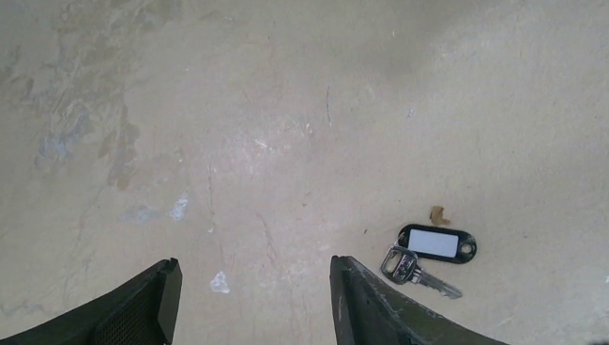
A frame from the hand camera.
### How far away does point (399, 217) sit from the point where this was shot?
Options: 13.2 cm | 58.2 cm | 27.7 cm | 6.3 cm
27.7 cm

### Determine whether point (207, 232) or point (52, 100) is closer to the camera.
Options: point (52, 100) | point (207, 232)
point (207, 232)

### Checking: how far is point (353, 204) from my camera right now?
Options: 137.1 cm | 28.7 cm | 62.7 cm | 299.7 cm
28.7 cm

### Range to point (7, 88)?
Options: 39.6 cm | 18.2 cm | 86.0 cm
39.6 cm

